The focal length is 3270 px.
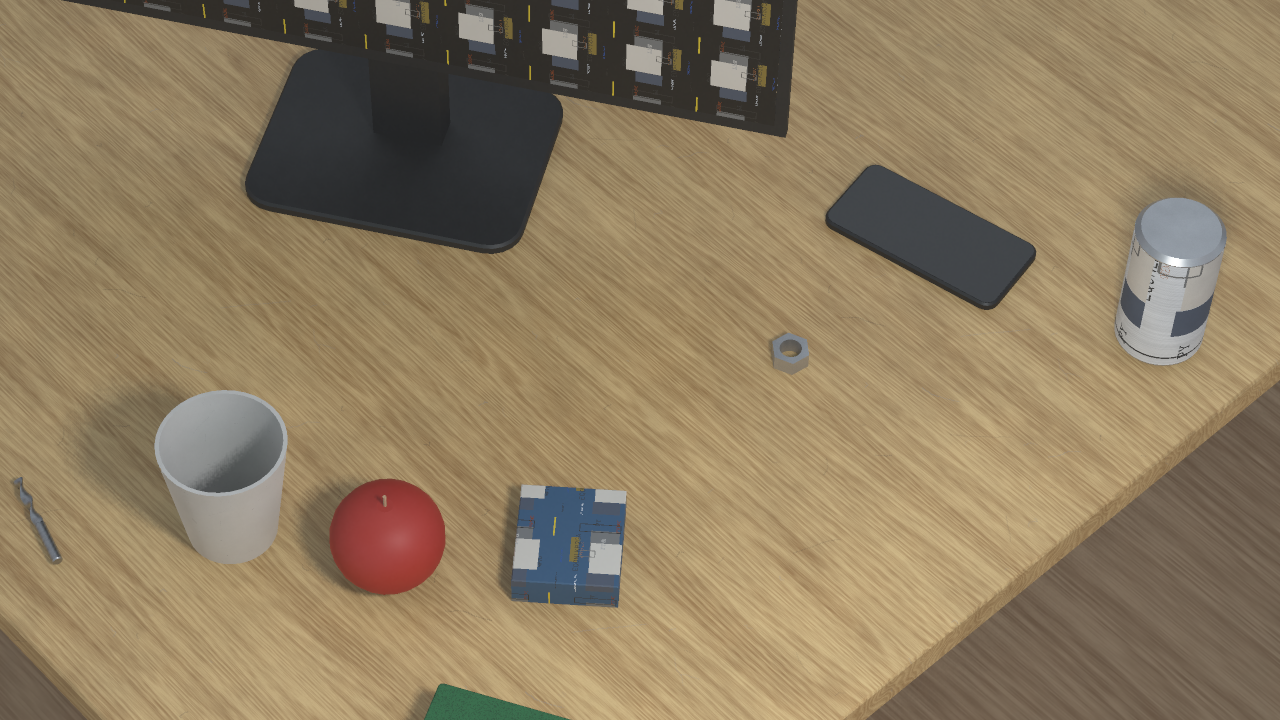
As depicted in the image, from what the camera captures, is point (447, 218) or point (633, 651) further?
point (447, 218)

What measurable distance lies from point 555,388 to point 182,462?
0.29 meters

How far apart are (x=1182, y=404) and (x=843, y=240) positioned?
0.946 feet

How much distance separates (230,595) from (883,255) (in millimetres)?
566

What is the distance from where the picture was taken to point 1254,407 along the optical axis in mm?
3442

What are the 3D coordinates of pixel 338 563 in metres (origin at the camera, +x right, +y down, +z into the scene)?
(-0.208, 0.140, 2.261)

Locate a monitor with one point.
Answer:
[470, 133]

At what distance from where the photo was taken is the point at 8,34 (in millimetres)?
2617

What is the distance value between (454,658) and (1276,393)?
1.45 metres

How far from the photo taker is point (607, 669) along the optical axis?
7.397 ft

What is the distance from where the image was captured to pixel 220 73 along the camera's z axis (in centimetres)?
259.4

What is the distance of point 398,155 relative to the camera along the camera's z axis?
99.62 inches

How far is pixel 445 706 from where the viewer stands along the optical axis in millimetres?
2193

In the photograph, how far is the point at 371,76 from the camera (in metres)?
2.49

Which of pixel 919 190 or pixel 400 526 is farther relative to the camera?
pixel 919 190

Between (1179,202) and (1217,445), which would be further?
(1217,445)

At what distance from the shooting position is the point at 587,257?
2.48 metres

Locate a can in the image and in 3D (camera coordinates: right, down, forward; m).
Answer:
(1169, 281), at (0.380, -0.056, 2.347)

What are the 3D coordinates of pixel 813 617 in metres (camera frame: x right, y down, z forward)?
(0.121, 0.180, 2.284)
